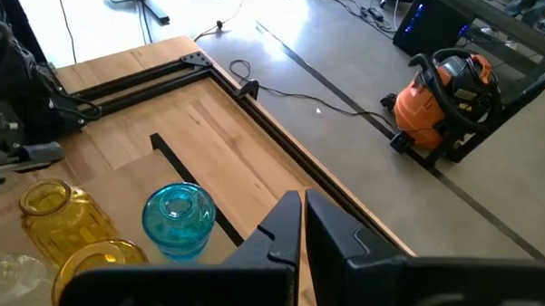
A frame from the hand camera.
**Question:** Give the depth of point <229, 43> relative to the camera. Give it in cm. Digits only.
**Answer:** 229.1

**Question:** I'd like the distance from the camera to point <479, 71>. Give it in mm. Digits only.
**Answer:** 1564

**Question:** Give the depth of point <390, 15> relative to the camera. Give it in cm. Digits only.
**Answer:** 312.6

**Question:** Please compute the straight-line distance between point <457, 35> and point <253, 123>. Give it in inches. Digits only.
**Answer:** 98.8

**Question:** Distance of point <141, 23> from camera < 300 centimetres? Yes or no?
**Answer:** Yes.

